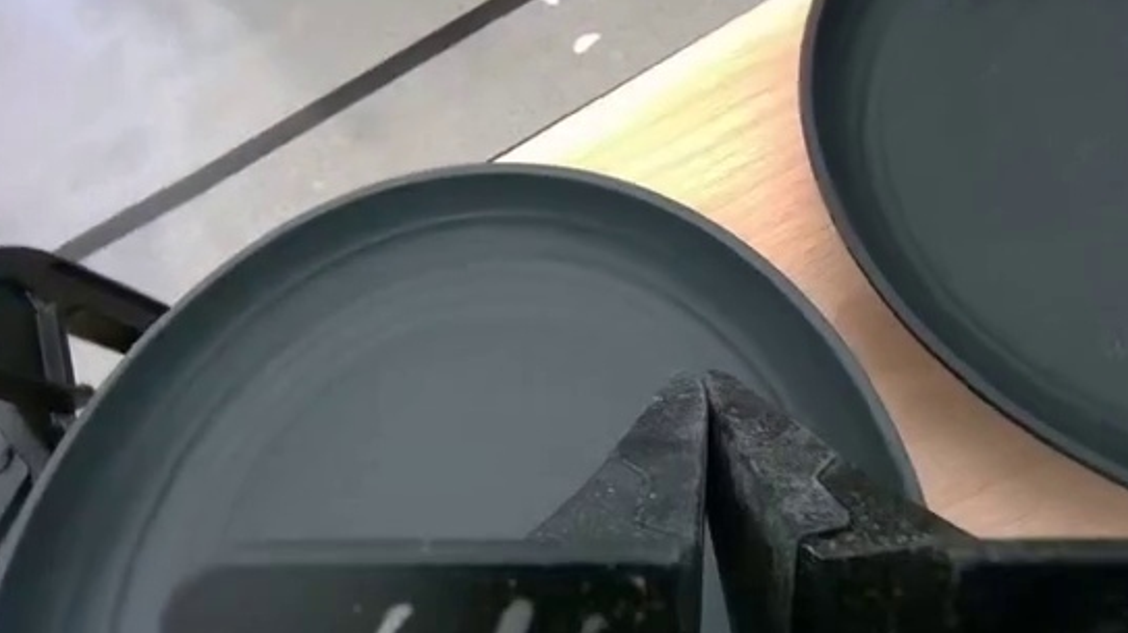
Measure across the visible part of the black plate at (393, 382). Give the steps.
Physical size ≈ 17.1 cm
Opposite edges: (49, 469), (807, 305)
Size in pixels = √((807 - 49)² + (469 - 305)²) = 776 px
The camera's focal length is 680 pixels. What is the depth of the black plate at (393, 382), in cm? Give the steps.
Depth = focal length × physical size / size in pixels = 680 × 17.1 / 776 = 15.0 cm
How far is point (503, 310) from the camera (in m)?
0.162
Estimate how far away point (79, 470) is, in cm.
15.3
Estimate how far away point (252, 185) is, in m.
1.429
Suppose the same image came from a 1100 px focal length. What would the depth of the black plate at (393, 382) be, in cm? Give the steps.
Depth = focal length × physical size / size in pixels = 1100 × 17.1 / 776 = 24.2 cm
